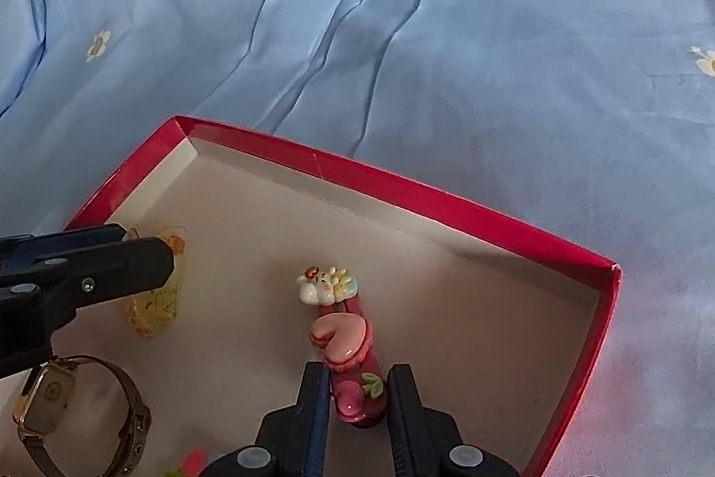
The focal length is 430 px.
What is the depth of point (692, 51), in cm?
16.2
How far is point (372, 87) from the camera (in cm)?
21.2
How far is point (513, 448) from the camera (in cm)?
10.7
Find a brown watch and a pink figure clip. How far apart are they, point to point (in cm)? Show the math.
Brown watch: at (44, 398), depth ~ 13.9 cm
Pink figure clip: at (342, 332), depth ~ 12.9 cm
Gap across the image ~ 13.1 cm
Depth gap = 13.9 - 12.9 = 1.0 cm
Straight-line distance = sqrt(gap across the image**2 + depth gap**2) = sqrt(13.1**2 + 1.0**2) = 13.1 cm
